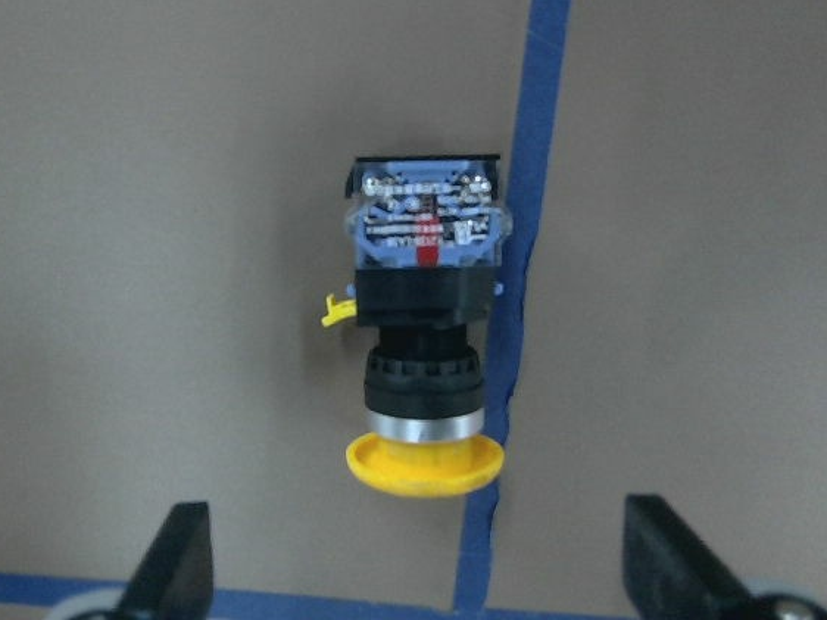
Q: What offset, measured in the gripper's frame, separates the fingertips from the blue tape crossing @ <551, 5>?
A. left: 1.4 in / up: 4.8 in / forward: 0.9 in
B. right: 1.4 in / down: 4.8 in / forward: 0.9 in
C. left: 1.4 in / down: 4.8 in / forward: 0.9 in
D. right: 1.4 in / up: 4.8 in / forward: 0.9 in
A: D
